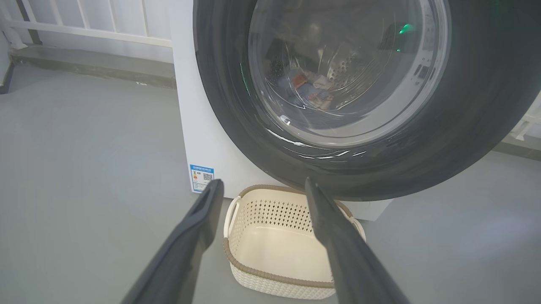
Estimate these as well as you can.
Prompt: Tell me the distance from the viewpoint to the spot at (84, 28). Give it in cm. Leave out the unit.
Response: 103

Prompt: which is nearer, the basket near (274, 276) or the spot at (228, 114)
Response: basket near (274, 276)

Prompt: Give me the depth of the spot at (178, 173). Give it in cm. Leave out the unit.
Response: 70

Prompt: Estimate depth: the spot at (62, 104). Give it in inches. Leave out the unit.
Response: 35

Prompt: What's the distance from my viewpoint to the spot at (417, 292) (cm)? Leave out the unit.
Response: 48

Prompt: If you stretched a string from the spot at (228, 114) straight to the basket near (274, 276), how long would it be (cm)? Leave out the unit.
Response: 31

